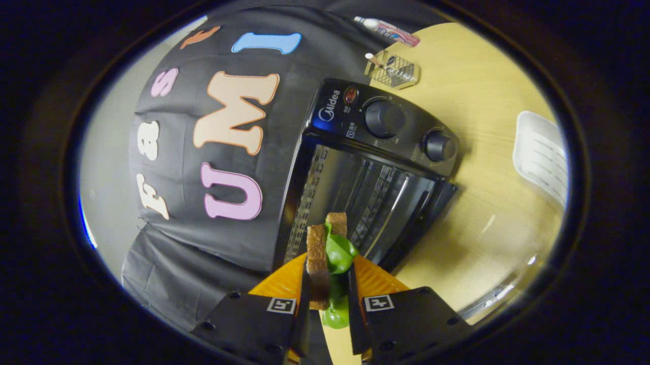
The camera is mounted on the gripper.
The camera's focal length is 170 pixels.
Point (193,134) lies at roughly 49.2 centimeters from the camera.
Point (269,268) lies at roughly 83.6 centimeters from the camera.
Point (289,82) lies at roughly 48.6 centimeters from the camera.
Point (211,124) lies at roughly 49.3 centimeters from the camera.
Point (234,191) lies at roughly 64.6 centimeters from the camera.
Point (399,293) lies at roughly 6.2 centimeters from the camera.
